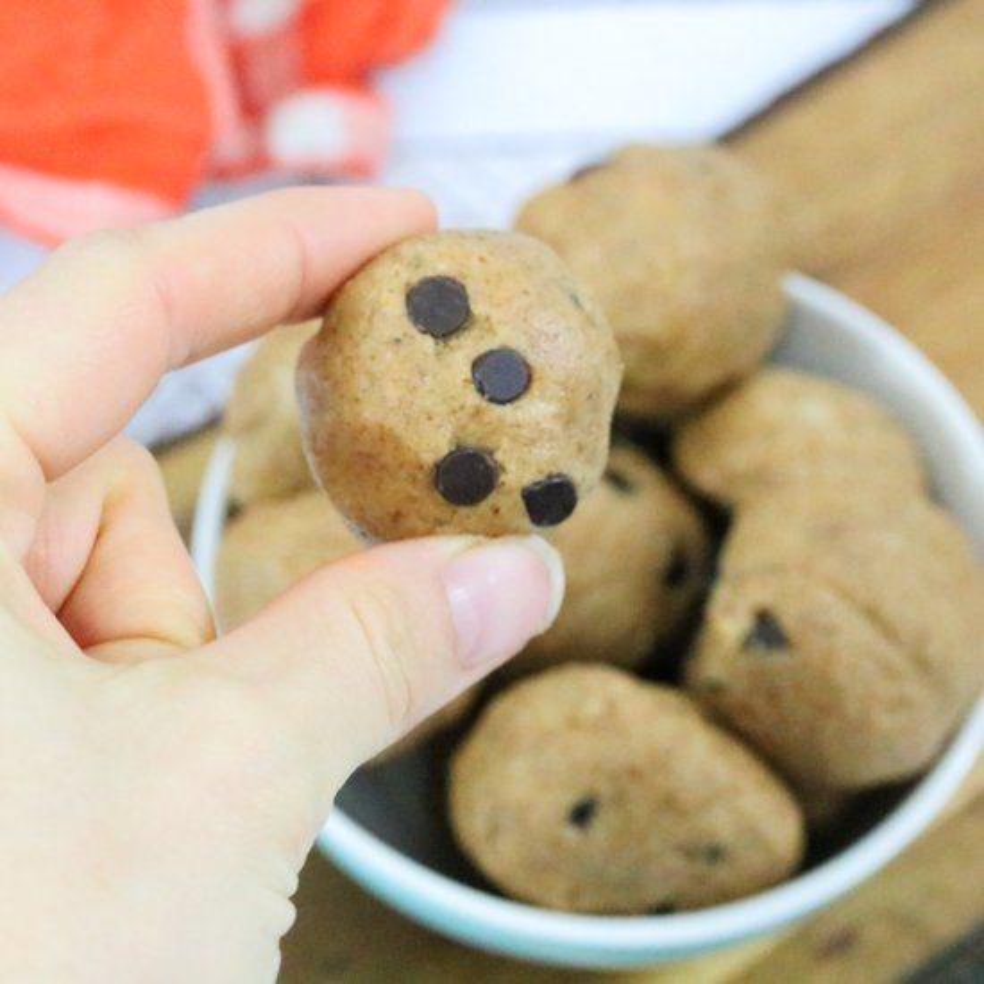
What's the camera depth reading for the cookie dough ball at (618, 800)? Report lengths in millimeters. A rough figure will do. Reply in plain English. That's 298 millimetres.
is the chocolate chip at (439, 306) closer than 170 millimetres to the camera nope
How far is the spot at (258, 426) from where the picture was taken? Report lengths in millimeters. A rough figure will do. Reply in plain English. Its depth is about 329 millimetres.
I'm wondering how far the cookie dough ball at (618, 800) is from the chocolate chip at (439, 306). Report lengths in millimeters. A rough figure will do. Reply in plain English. Roughly 98 millimetres in a straight line.
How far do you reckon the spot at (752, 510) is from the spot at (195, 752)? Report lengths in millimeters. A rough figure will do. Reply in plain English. Approximately 135 millimetres.
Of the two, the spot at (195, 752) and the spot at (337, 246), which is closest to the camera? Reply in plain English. The closer one is the spot at (195, 752).
